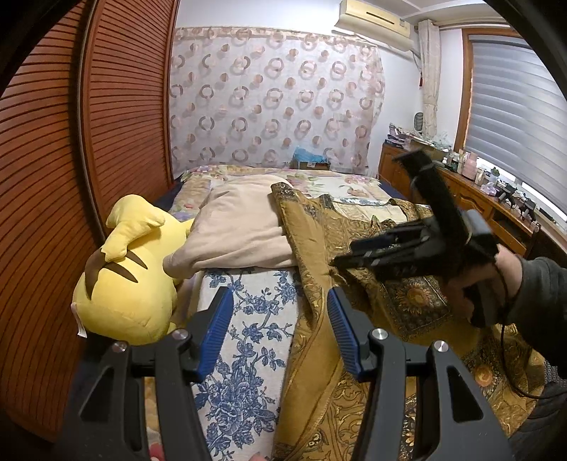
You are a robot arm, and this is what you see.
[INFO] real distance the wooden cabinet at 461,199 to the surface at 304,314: 170.8 centimeters
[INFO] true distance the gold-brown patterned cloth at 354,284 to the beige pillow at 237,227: 17.0 centimeters
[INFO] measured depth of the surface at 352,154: 214.3 centimeters
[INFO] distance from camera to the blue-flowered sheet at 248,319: 20.7 centimeters
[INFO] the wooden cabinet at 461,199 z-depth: 121.5 centimeters
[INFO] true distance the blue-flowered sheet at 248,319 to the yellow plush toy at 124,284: 28.1 centimeters
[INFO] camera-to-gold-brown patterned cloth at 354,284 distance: 24.9 centimeters
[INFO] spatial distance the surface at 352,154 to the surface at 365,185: 89.7 centimeters
